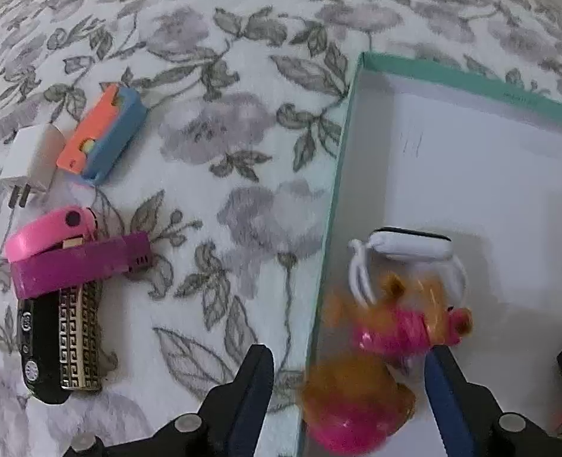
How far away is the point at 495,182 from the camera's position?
197 millimetres

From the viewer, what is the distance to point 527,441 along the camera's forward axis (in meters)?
0.055

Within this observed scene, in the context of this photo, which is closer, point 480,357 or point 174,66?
point 480,357

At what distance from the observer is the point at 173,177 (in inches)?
8.53

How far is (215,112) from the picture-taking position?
0.234m

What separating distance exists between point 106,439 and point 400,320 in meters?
0.166

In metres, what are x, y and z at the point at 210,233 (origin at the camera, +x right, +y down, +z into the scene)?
(-0.039, 0.003, 0.200)

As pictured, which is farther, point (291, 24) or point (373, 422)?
point (291, 24)

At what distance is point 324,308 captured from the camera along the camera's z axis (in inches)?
6.41

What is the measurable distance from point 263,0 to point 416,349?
30.9 cm

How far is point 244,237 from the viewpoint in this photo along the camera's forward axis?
19.7 cm

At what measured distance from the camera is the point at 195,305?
185 mm

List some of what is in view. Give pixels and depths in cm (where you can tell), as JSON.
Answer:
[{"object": "white smartwatch", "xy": [408, 251], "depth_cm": 15.2}, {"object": "black-gold bar", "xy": [80, 343], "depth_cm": 16.2}, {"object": "white plug", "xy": [31, 161]}, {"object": "orange-blue case", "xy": [102, 132], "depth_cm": 21.3}, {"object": "teal-rimmed white box", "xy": [343, 185]}]

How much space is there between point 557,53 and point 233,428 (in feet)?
1.312

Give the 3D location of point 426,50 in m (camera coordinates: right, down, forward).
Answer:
(0.108, -0.145, 0.250)

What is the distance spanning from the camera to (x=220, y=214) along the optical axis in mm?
204

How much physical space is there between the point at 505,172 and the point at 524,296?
0.268ft

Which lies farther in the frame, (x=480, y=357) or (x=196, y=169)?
(x=196, y=169)
